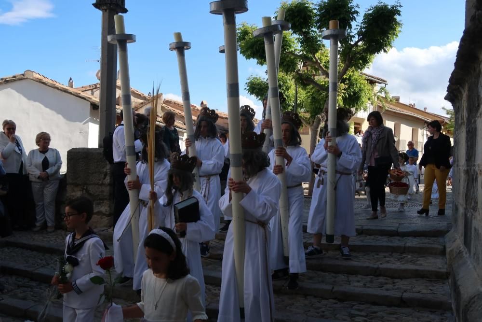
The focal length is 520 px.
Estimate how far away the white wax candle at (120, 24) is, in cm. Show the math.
Endpoints: (118, 14), (120, 33)
Physical size ≈ 19.8 cm
Apparent size = √((120 - 118)² + (33 - 14)²) = 19 px
Distance from the camera = focal length × physical size / apparent size = 520 × 19.8 / 19 = 541.9 cm
